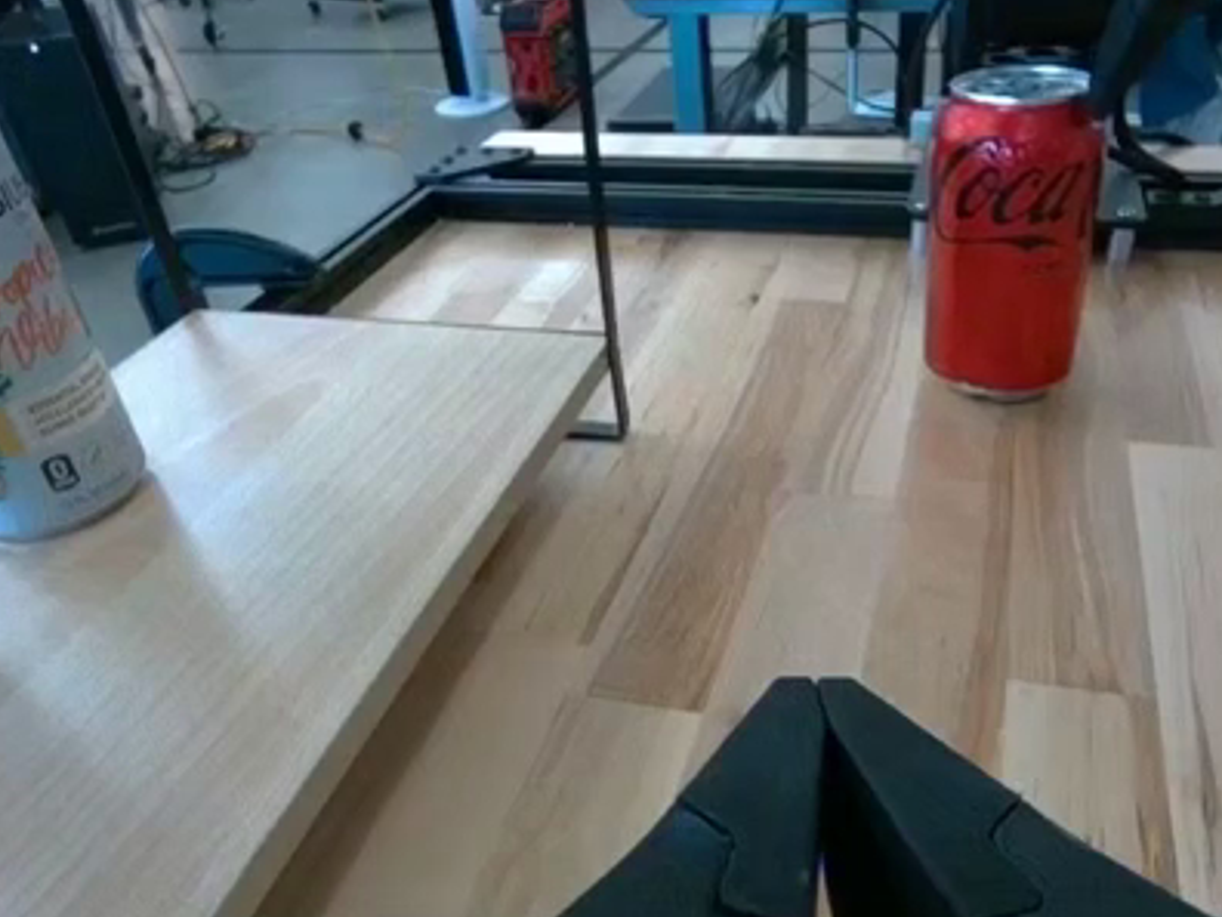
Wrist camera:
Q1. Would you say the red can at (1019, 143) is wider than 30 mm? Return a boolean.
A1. true

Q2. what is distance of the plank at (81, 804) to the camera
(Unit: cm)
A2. 22.8

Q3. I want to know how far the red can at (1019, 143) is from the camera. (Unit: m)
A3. 0.361

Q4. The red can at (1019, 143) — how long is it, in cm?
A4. 12.8

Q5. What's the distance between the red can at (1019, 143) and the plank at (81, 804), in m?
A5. 0.354

